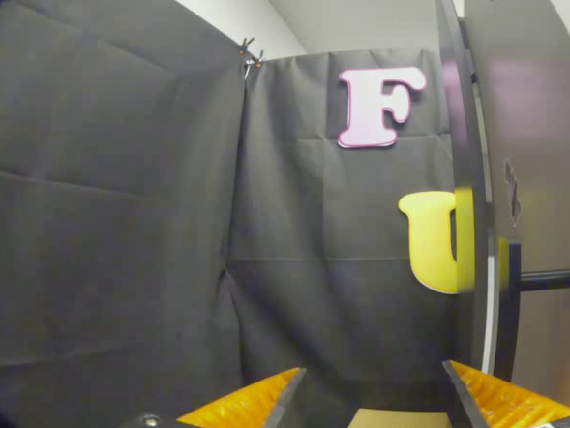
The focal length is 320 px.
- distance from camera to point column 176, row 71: 0.830 m.
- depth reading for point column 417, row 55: 0.952 m.
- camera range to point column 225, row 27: 1.789 m.
